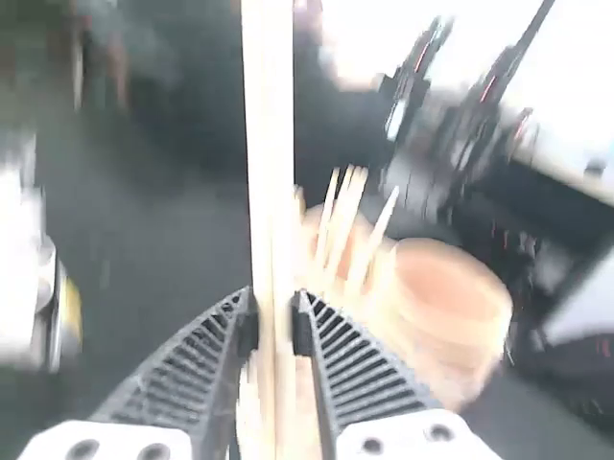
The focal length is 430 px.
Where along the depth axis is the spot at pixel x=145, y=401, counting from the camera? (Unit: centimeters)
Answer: Close to 8.3 centimeters.
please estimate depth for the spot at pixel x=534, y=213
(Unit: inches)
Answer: The camera is 55.9 inches from the spot at pixel x=534, y=213.
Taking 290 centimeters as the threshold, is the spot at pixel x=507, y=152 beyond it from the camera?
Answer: no
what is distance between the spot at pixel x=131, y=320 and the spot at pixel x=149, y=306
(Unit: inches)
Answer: Close to 0.8 inches.
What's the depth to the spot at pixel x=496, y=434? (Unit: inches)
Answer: 15.0 inches, roughly.
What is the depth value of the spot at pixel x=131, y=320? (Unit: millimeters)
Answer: 371 millimeters from the camera.
